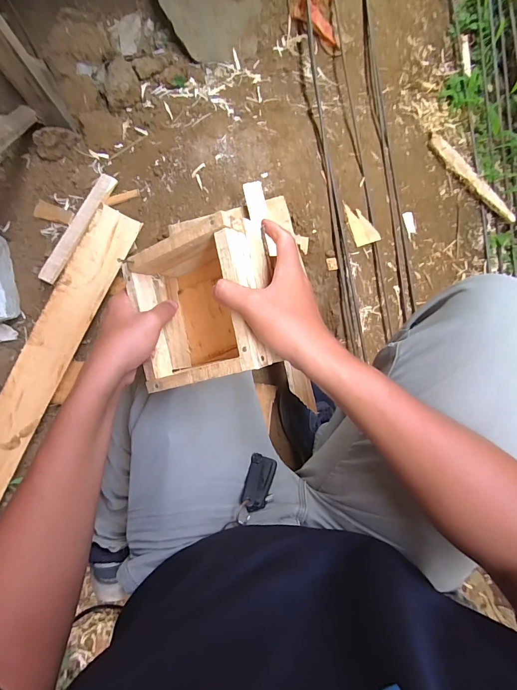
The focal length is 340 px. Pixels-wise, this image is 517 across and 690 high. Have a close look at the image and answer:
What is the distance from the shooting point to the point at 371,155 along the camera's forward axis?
2.767 ft

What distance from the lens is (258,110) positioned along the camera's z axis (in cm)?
81.9

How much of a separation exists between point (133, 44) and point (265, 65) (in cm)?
33.5

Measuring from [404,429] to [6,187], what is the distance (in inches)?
39.63

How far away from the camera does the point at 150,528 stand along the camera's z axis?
1.373 feet

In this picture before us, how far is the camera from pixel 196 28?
2.645ft

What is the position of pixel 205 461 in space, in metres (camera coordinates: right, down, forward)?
(-0.066, 0.143, 0.426)

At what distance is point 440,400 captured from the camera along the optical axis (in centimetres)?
33.7

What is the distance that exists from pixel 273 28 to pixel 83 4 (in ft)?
1.615

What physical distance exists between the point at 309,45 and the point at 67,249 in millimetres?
762

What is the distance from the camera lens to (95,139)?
2.638 ft

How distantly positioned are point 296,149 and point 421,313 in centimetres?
58.4

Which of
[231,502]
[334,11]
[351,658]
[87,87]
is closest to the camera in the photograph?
[351,658]

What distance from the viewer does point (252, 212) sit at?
0.624m

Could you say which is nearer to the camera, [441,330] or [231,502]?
[441,330]

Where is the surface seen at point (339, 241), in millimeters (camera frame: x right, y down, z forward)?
(182, -233, 780)

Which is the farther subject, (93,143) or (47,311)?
(93,143)

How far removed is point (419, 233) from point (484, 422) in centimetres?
64.9

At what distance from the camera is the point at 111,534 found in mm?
551

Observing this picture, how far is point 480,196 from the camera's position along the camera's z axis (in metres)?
0.856

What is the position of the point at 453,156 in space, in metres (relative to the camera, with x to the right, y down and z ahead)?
(0.495, -0.478, 0.873)

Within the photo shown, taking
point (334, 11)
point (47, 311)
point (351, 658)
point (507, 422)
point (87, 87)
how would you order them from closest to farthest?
point (351, 658)
point (507, 422)
point (47, 311)
point (87, 87)
point (334, 11)

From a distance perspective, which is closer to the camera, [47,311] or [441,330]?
[441,330]
